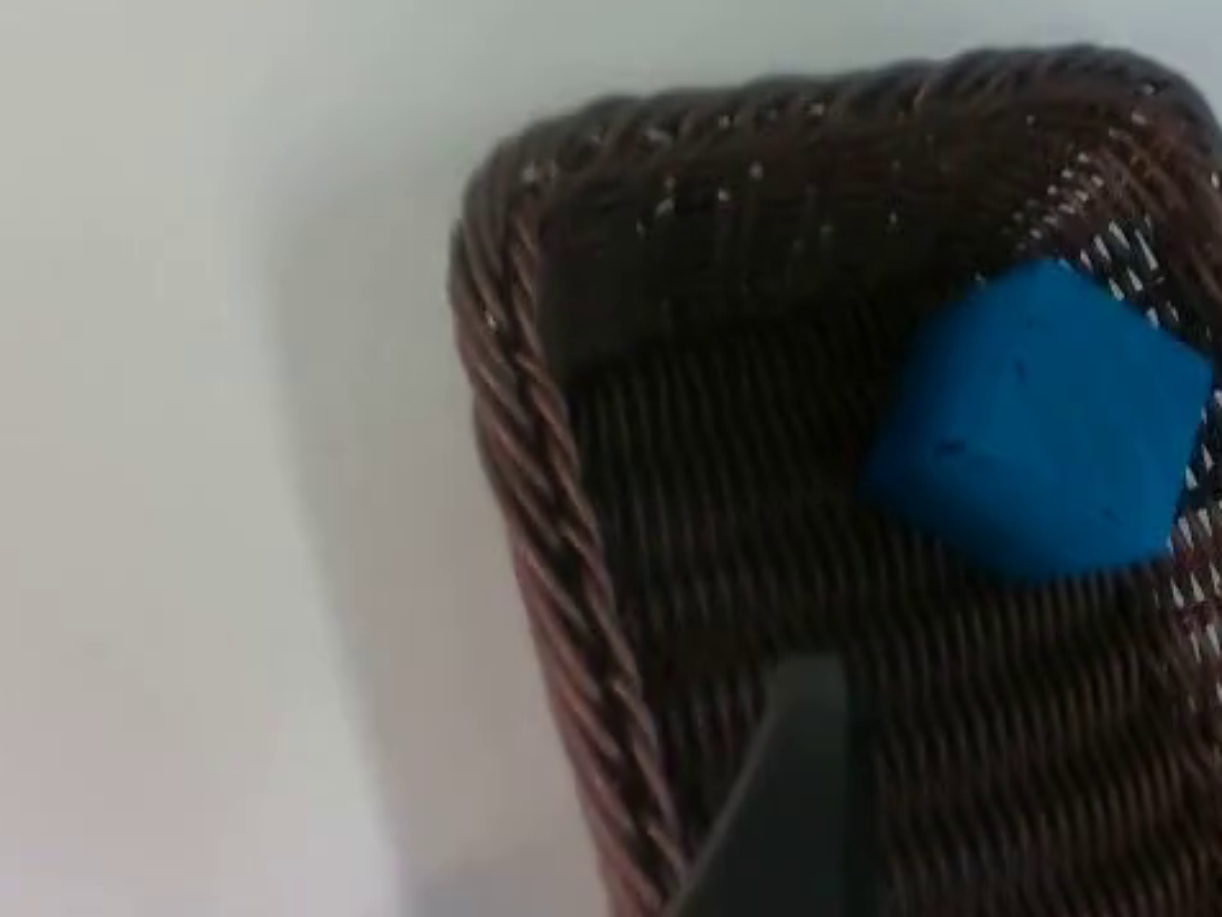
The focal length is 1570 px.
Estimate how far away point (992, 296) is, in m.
0.347
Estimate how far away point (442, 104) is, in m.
0.377
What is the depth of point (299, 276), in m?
0.352
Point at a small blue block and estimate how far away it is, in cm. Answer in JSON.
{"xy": [1035, 443], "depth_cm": 32.5}
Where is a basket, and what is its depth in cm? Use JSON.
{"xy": [699, 276], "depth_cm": 35.3}
